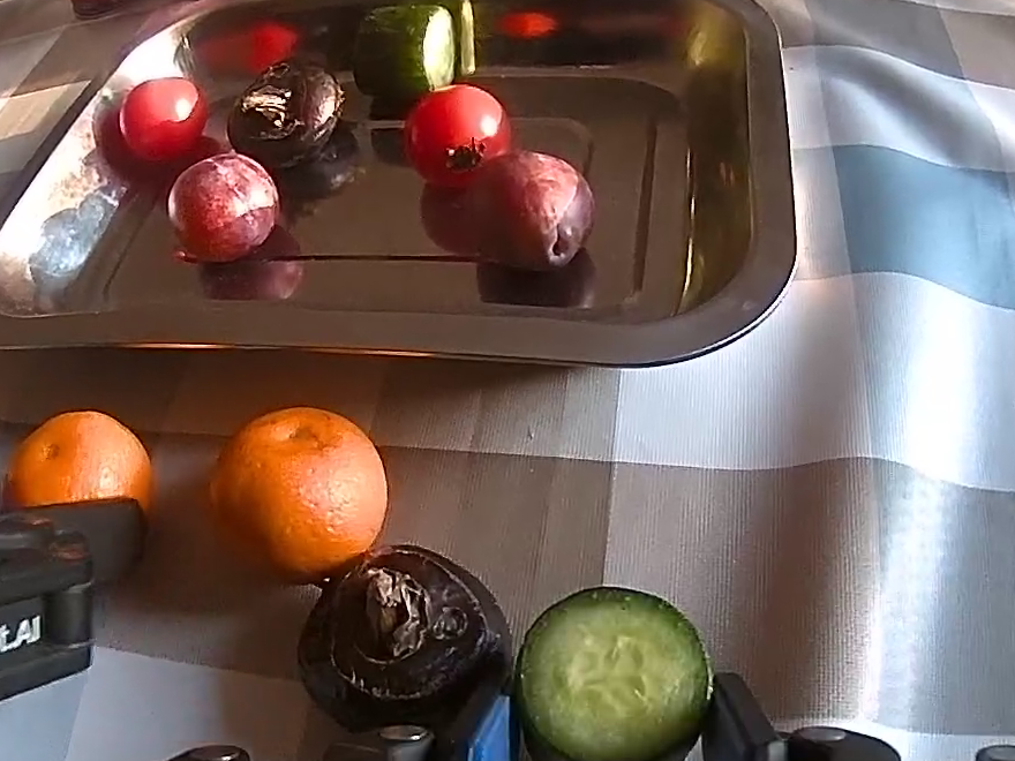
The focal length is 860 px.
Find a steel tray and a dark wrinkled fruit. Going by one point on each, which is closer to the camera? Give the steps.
Steel tray: pixel (646, 78), depth ≈ 27.8 cm
Dark wrinkled fruit: pixel (396, 640), depth ≈ 15.9 cm
Depths: 15.9 < 27.8
Closer to the camera: dark wrinkled fruit
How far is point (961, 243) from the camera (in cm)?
24.2
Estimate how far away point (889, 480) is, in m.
0.201
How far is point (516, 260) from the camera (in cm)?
22.1
